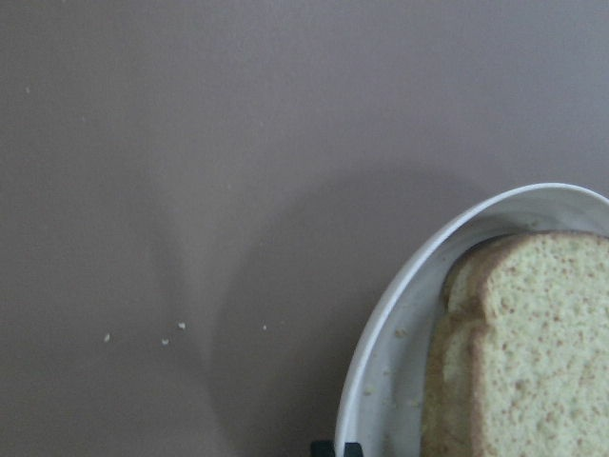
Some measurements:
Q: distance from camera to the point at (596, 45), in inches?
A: 11.5
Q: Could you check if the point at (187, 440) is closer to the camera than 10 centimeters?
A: no
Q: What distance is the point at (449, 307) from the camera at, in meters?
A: 0.182
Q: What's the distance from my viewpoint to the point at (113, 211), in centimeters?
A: 18.0
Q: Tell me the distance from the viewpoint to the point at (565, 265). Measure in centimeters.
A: 17.8
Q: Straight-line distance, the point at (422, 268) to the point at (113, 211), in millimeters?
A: 131
